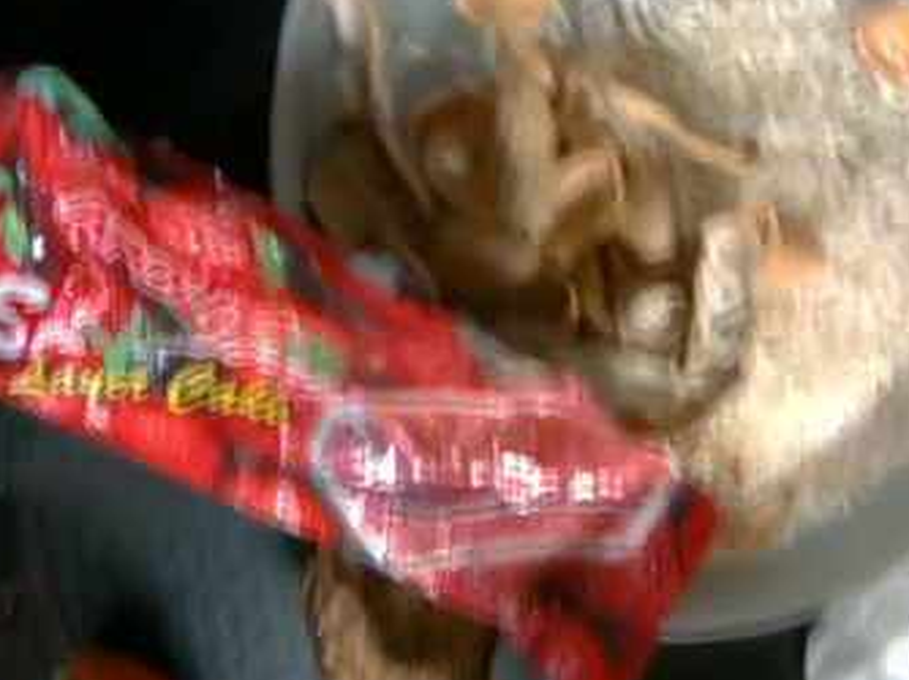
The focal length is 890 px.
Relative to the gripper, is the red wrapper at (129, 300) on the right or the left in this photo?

left

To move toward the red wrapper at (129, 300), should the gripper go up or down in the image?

up

